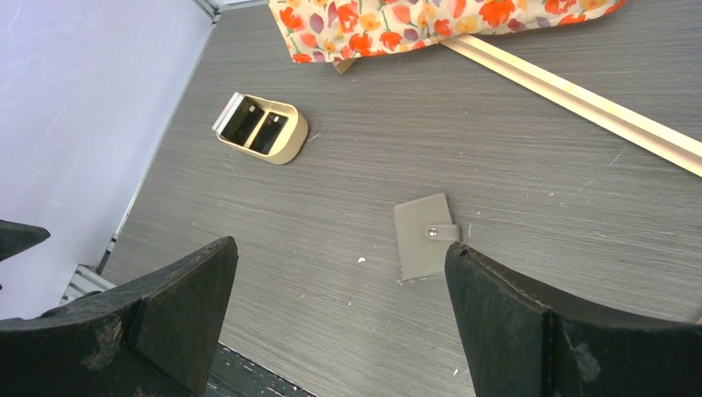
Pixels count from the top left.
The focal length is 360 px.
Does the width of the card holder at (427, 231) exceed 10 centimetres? no
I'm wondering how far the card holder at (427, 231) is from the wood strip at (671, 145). about 26.6 centimetres
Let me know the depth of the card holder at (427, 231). about 46.0 centimetres
